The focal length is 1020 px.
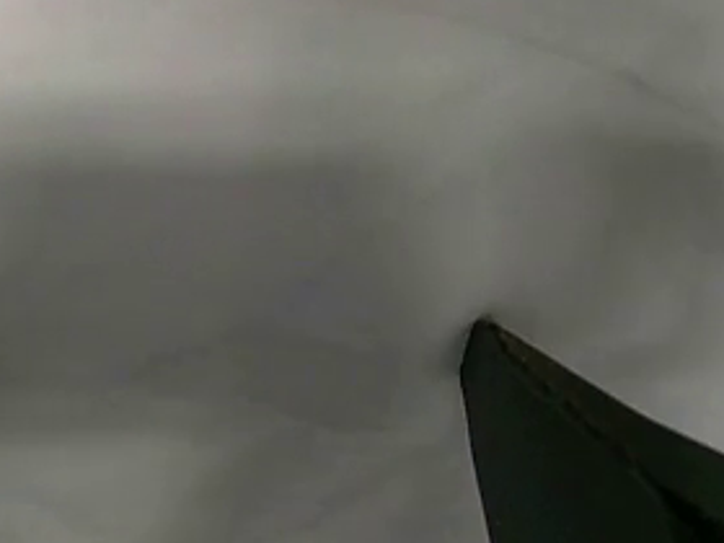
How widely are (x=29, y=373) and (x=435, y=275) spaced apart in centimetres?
6.2

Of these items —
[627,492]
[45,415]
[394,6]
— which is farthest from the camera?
[45,415]

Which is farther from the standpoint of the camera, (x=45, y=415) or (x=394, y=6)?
(x=45, y=415)

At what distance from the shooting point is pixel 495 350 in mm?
139

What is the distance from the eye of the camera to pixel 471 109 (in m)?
0.138

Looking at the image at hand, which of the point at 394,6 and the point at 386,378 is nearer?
the point at 394,6

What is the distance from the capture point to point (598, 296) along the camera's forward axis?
0.494 ft

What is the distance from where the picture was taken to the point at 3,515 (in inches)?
6.25

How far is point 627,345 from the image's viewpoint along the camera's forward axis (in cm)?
15.4

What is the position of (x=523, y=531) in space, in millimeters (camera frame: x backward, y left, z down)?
(-125, -19, 31)

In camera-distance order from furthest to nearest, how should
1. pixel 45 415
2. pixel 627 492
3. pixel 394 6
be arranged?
pixel 45 415
pixel 394 6
pixel 627 492

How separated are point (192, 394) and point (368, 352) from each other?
0.089 feet

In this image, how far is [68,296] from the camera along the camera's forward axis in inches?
5.69

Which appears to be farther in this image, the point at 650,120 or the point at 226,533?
the point at 226,533

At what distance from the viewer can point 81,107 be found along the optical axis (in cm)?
13.3

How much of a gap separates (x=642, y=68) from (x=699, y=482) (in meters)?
0.064

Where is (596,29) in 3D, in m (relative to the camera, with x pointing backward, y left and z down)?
(-0.134, -0.030, -0.031)

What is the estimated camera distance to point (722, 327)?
154mm

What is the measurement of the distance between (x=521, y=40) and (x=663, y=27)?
0.060ft

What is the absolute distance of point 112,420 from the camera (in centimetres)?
15.3

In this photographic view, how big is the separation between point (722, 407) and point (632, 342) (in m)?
0.018

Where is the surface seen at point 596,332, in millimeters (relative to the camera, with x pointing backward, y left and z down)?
(-153, -33, 9)

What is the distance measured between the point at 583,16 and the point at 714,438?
0.227 feet
